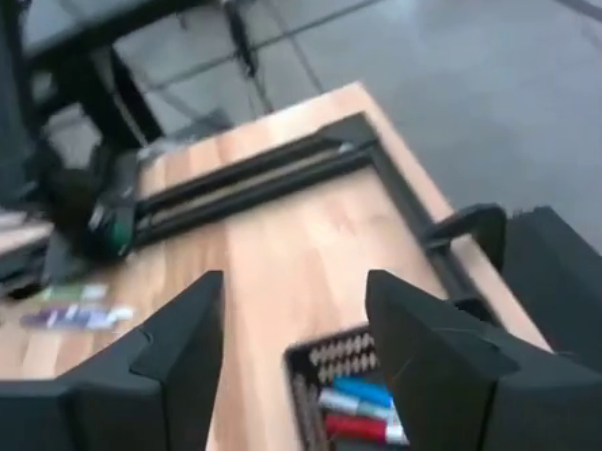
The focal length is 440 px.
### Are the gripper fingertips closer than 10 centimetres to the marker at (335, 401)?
no

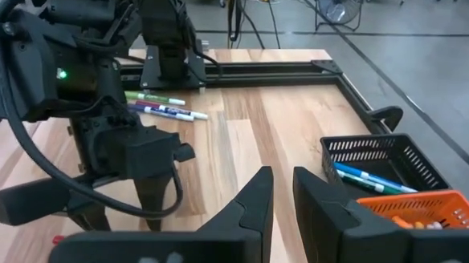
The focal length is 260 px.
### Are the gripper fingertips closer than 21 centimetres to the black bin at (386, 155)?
no

